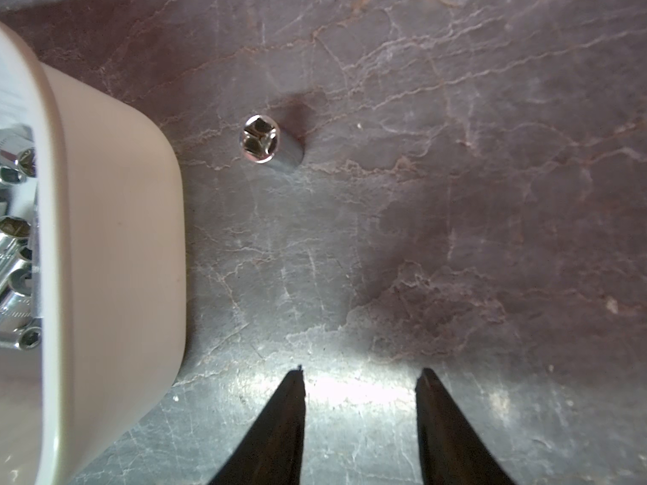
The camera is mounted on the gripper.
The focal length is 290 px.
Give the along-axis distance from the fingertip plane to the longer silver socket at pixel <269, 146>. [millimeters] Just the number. 49
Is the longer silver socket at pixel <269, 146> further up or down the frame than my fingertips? up
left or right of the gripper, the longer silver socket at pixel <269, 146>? left
